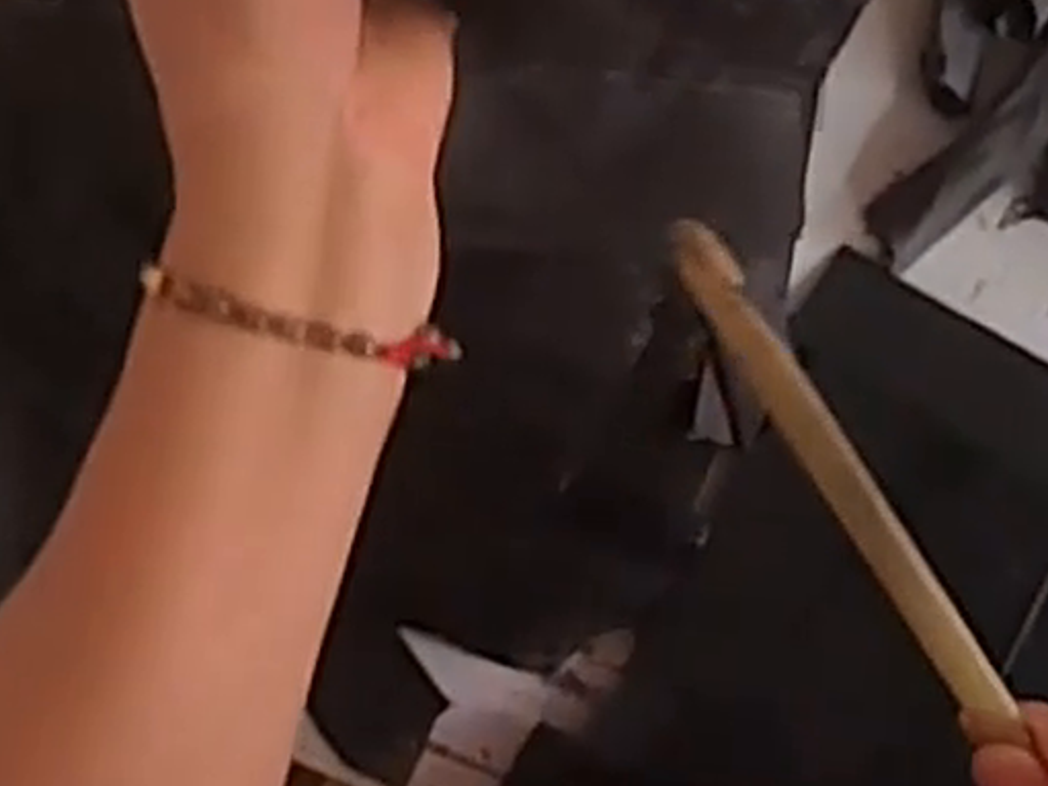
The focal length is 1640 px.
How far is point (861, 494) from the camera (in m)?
0.43
